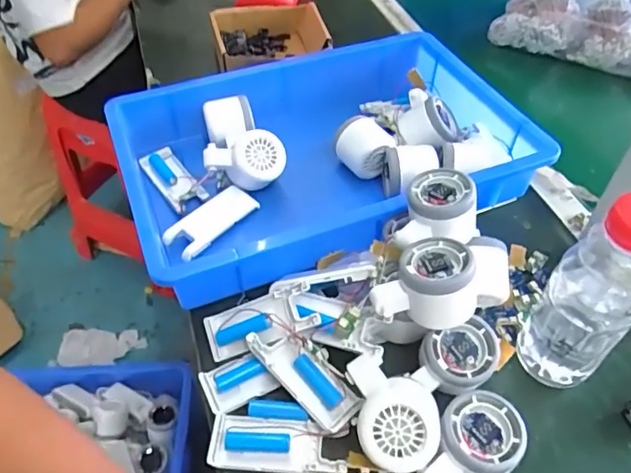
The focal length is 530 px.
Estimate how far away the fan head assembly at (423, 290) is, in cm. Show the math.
Opposite edges: (369, 294), (476, 294)
True size ≈ 8.5 cm
Apparent size = 476 - 369 = 107 px
Depth = focal length × true size / apparent size = 530 × 8.5 / 107 = 42.1 cm
